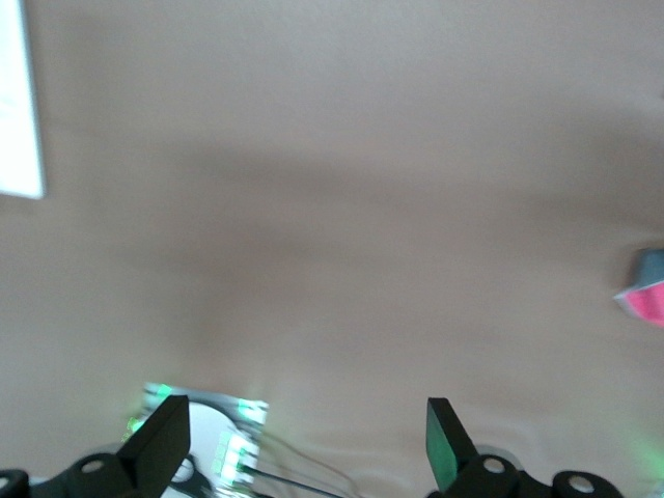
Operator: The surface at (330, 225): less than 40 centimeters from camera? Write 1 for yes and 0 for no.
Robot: 0
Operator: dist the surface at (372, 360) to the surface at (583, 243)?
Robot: Roughly 36 centimeters
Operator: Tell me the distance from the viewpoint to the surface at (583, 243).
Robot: Roughly 58 centimeters
